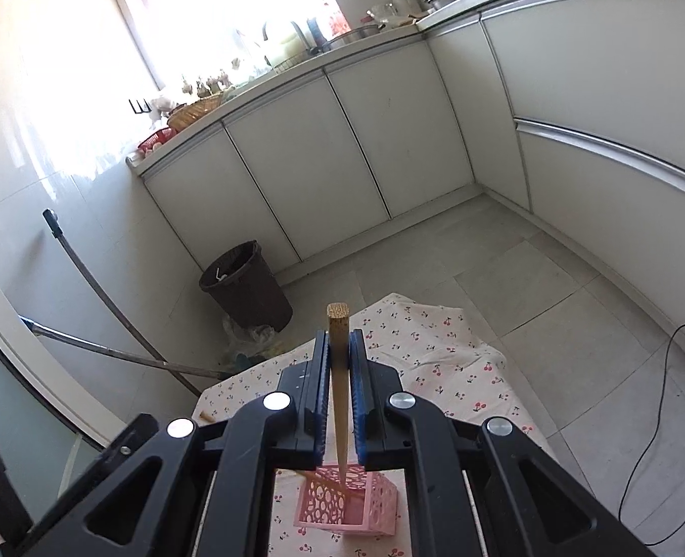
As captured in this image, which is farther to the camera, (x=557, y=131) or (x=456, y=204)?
(x=456, y=204)

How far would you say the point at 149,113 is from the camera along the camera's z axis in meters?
1.176

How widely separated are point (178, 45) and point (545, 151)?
1.863m

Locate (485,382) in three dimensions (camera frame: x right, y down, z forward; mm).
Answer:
(196, 145, 380)

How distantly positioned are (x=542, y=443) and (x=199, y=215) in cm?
123.2

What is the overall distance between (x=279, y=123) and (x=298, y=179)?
0.723ft

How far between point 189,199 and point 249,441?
1204 mm

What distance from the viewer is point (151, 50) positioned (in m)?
1.189

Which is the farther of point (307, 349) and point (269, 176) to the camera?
point (269, 176)

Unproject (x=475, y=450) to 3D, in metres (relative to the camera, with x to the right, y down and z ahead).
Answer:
(0.033, 0.044, 0.065)

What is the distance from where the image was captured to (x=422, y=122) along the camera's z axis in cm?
104.0

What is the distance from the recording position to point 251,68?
131.3cm

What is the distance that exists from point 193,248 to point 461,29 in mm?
1256

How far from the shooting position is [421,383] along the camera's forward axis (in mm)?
419

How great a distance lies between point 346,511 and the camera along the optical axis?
0.996 feet

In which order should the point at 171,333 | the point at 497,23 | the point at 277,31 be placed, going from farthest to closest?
the point at 277,31, the point at 171,333, the point at 497,23

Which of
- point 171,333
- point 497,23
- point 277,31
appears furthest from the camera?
point 277,31

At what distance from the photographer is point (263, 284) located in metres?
1.040

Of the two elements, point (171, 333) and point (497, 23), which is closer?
point (497, 23)

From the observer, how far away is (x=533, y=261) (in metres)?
0.835

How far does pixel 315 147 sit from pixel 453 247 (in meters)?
0.615

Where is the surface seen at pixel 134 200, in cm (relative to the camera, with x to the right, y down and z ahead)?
(-75.7, -27.7, 92.6)

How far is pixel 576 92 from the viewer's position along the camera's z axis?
1.360 feet
